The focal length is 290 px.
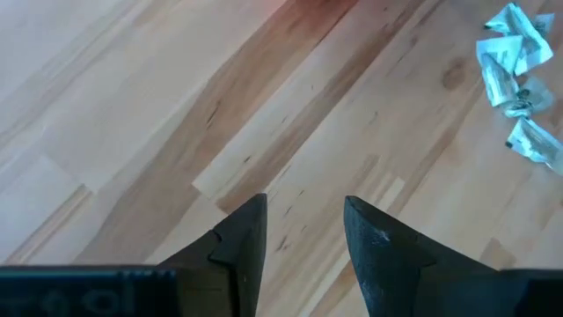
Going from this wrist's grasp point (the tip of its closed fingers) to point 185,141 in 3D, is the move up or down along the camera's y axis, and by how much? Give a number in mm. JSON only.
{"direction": "up", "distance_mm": 34}

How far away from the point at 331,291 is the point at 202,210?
0.381 feet

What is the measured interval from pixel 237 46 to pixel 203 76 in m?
0.037

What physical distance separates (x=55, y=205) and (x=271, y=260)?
6.07 inches

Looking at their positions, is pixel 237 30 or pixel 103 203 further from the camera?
pixel 237 30

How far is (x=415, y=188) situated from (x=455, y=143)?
0.057 meters

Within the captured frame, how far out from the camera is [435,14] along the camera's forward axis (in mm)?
260

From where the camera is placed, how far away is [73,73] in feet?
0.662

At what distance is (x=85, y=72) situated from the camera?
0.667ft

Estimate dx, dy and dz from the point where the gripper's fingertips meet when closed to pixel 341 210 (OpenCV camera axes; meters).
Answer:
(0.036, 0.020, 0.117)

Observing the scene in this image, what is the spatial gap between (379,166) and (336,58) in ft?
0.319

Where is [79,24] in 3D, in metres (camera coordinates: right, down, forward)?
(-0.148, -0.100, 0.205)

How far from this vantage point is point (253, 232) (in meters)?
0.083

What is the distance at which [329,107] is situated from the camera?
0.765 feet

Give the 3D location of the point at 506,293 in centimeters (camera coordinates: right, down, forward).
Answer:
(3.2, 1.9, 4.1)

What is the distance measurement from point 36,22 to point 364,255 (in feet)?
0.861

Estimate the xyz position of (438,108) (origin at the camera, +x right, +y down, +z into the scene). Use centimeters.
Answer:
(13.7, -4.7, 25.1)

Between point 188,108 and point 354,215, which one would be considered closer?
point 354,215

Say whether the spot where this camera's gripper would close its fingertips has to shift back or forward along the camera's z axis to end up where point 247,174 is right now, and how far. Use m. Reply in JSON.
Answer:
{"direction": "forward", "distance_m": 0.107}

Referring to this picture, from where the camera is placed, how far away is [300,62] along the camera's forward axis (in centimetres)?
23.2

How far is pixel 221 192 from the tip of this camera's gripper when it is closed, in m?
0.117

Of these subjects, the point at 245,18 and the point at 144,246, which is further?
the point at 245,18

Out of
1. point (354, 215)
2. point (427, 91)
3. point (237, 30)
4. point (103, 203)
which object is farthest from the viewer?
point (427, 91)

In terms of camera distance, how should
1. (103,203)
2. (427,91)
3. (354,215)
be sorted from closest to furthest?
(354,215), (103,203), (427,91)

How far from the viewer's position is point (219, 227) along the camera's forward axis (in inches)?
3.09

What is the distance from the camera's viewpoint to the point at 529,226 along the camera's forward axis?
25.6cm

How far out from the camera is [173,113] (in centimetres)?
21.1
